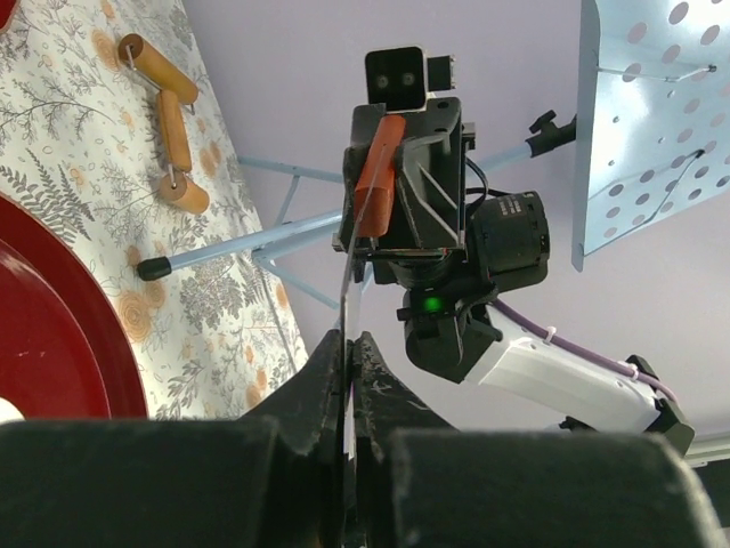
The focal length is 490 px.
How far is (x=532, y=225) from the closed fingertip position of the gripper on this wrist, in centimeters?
25.1

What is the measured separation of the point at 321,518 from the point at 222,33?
0.779 m

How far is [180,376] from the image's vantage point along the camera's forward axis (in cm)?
45.7

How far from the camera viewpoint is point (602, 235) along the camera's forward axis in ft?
2.177

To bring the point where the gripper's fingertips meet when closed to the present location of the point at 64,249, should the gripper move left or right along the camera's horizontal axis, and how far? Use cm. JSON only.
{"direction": "left", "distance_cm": 19.3}

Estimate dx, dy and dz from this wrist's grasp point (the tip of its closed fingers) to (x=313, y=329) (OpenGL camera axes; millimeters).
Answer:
(-83, -74, -685)

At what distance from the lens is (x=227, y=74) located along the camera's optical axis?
72.5cm

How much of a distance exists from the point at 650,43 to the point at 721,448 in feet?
2.237

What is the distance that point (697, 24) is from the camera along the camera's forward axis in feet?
1.615

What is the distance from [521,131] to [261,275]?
435mm

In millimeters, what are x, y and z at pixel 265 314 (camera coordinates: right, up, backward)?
(-141, -57, -688)

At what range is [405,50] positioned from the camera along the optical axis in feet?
1.092

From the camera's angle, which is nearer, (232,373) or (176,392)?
(176,392)

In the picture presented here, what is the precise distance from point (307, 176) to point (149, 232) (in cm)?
28.3

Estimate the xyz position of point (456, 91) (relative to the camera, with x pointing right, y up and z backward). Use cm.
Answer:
(13.3, 26.4, -71.5)

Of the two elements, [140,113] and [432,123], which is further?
[140,113]

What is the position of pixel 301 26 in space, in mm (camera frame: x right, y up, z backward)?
(-91, 355, -702)

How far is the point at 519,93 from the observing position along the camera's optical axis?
0.707 meters

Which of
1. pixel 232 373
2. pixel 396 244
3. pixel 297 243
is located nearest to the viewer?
pixel 396 244

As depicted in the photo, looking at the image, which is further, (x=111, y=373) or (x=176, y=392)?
(x=176, y=392)

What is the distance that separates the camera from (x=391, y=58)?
0.334m

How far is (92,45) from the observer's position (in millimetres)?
450

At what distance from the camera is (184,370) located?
18.17 inches

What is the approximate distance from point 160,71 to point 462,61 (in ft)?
1.350

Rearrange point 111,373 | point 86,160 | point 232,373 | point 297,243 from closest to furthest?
point 111,373
point 86,160
point 232,373
point 297,243

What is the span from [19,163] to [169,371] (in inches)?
8.14

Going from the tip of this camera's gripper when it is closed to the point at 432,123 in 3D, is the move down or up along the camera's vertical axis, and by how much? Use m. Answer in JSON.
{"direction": "up", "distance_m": 0.109}
